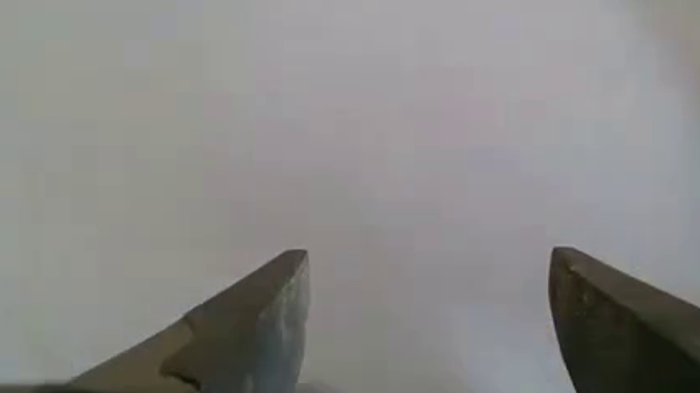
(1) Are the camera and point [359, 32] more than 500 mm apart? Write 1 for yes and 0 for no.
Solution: 0
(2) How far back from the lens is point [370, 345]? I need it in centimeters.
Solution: 27.6 cm.
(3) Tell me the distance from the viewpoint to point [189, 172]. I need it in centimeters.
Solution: 29.6 cm.
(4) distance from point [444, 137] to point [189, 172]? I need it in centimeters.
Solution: 13.8 cm.
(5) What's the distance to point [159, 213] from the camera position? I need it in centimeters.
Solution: 30.2 cm.
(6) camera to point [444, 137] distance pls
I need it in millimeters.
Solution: 261 mm.
